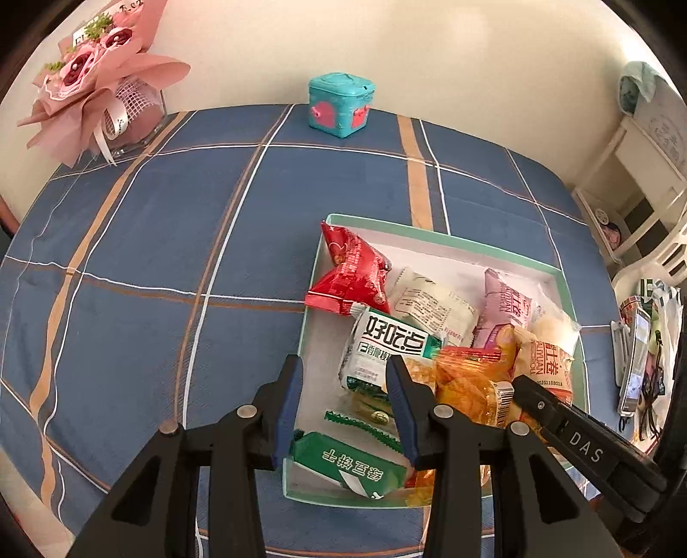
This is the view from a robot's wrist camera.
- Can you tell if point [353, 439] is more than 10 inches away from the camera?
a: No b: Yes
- a
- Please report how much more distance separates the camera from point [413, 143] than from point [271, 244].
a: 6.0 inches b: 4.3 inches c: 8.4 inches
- b
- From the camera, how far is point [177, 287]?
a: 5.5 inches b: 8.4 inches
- b
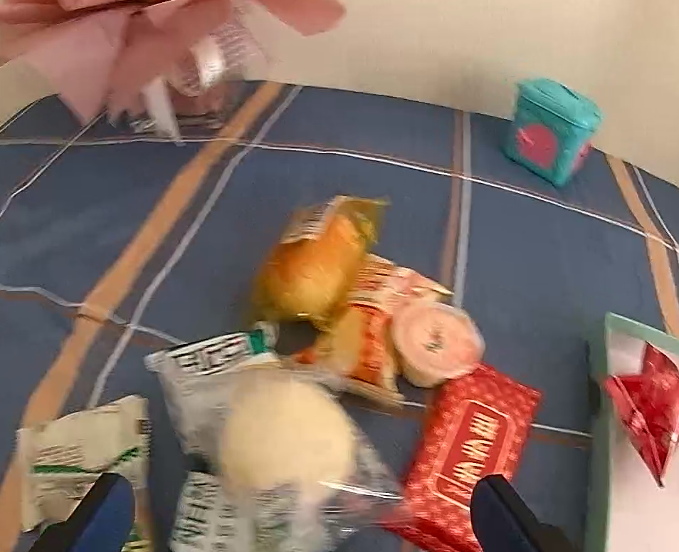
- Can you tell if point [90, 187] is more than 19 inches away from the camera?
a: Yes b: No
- b
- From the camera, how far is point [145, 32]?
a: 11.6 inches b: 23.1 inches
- a
